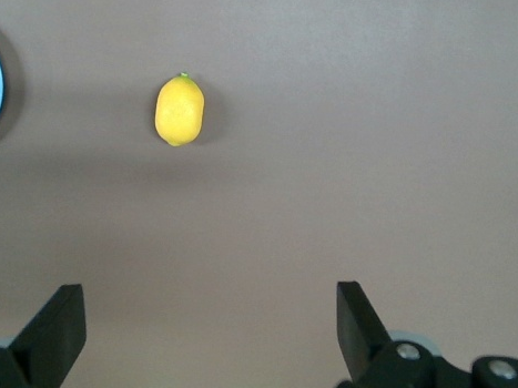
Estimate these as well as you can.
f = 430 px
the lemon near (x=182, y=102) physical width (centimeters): 6
